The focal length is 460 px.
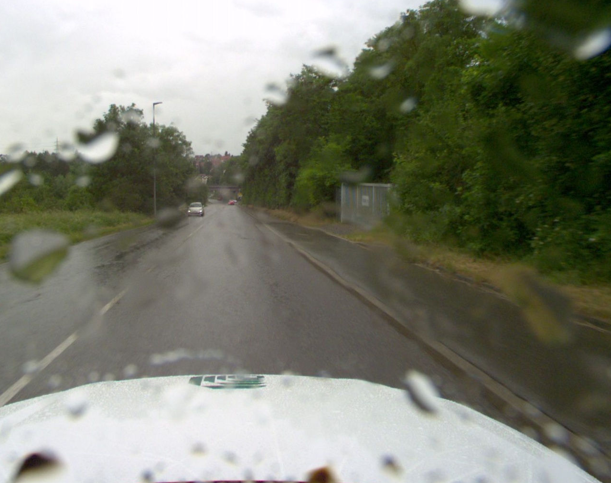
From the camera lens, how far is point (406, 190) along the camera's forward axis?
52.6 feet

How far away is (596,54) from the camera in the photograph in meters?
7.76

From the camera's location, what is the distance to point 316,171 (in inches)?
1089

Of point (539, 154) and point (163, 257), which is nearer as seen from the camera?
point (539, 154)

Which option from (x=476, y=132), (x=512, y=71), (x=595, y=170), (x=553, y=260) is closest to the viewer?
(x=595, y=170)

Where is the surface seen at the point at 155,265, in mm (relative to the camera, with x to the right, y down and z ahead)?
(-3513, 570, 10388)

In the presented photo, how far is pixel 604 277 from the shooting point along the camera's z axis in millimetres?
7903

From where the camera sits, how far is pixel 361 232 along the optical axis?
19.6 meters

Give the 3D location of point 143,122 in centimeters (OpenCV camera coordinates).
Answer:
(-1746, -1254, 4652)

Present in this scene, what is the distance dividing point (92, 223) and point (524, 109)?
18.8 metres

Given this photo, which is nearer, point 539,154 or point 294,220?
point 539,154

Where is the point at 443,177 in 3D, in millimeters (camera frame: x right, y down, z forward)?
(3666, -1790, 13719)

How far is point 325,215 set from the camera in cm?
2843

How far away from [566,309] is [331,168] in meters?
21.9

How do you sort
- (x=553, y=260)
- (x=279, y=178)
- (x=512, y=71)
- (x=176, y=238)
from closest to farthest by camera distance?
(x=553, y=260) < (x=512, y=71) < (x=176, y=238) < (x=279, y=178)

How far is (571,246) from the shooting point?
28.5 ft

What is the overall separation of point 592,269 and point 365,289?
11.4 feet

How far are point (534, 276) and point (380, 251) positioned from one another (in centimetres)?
568

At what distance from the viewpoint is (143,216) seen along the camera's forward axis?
3419 centimetres

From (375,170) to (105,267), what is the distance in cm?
4145

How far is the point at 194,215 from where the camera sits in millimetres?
49060

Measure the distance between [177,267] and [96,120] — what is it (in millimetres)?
32778

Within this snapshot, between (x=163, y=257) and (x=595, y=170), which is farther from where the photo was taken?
(x=163, y=257)
